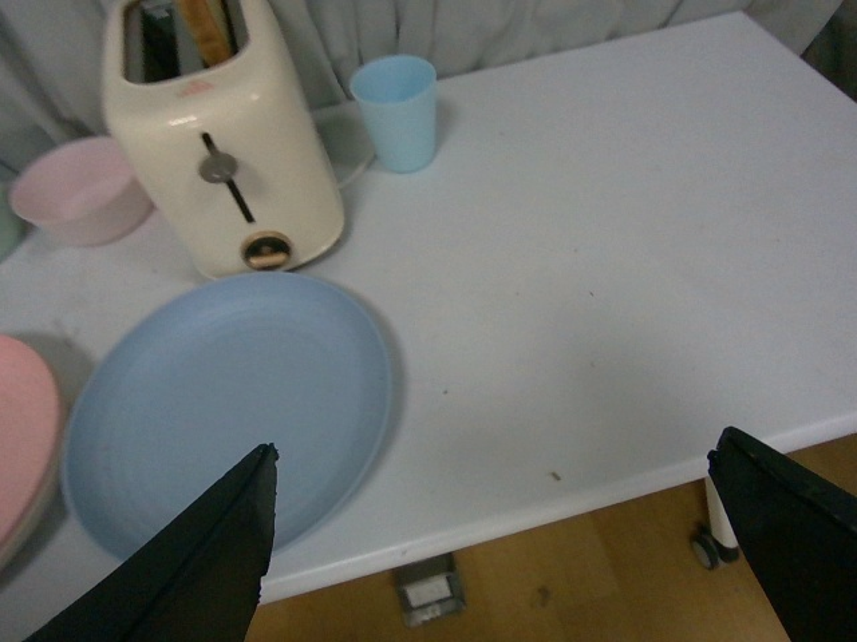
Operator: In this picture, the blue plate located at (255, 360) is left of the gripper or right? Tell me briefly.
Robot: It's left for the blue plate located at (255, 360).
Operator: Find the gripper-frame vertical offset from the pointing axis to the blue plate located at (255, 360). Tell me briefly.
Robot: The gripper should go 156 millimeters down.
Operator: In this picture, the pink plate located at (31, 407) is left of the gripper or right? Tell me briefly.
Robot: It's left for the pink plate located at (31, 407).
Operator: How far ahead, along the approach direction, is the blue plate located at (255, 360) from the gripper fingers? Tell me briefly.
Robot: The blue plate located at (255, 360) is 264 millimeters ahead.
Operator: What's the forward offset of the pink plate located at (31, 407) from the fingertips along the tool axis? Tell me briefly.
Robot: Looks like 235 millimeters.
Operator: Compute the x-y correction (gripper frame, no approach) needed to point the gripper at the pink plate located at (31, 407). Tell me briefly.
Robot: You'd move 306 millimeters left and 180 millimeters down.
